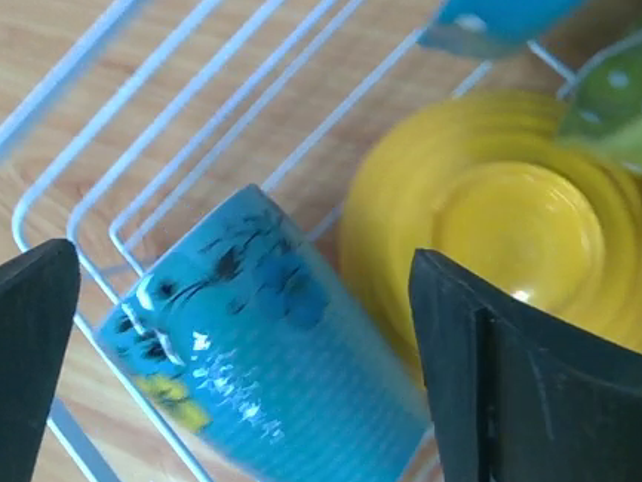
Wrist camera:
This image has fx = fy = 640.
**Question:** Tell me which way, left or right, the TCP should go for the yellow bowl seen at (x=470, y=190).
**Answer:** right

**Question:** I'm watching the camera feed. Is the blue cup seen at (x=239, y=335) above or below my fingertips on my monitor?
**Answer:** below

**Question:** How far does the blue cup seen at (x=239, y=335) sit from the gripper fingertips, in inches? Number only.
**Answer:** 1.9

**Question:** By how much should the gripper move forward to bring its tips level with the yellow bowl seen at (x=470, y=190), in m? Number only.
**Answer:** 0.051

